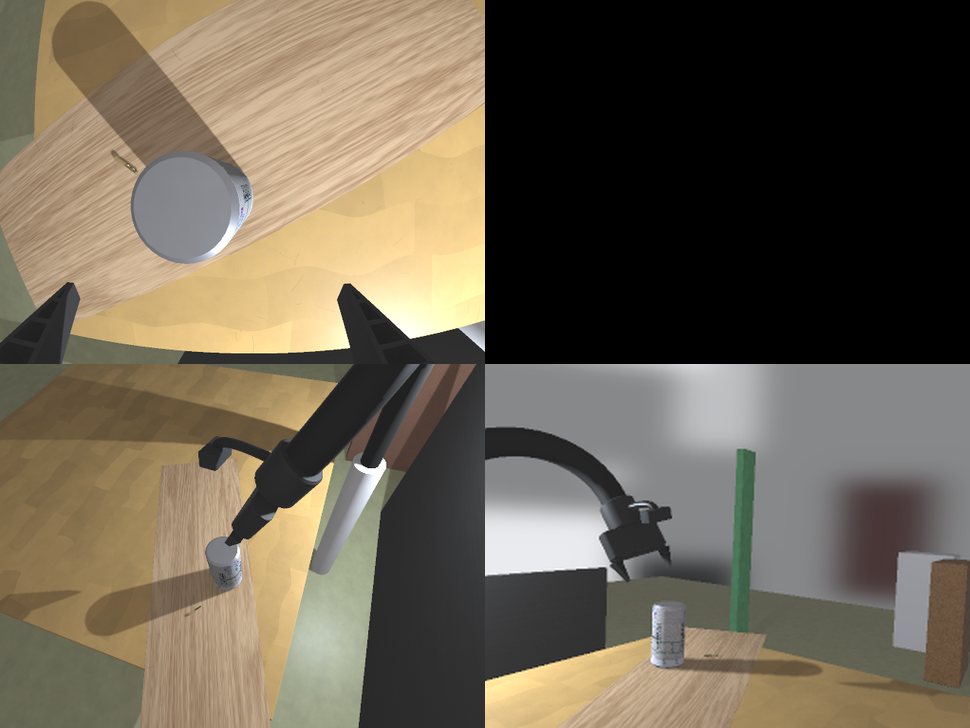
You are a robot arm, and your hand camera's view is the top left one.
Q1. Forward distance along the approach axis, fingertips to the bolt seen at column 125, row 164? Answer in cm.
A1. ~20.4 cm

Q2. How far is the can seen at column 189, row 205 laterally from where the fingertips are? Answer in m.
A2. 0.011 m left

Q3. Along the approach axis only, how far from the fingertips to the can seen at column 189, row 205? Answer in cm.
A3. ~7.0 cm

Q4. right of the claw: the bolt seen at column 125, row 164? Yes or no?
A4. no

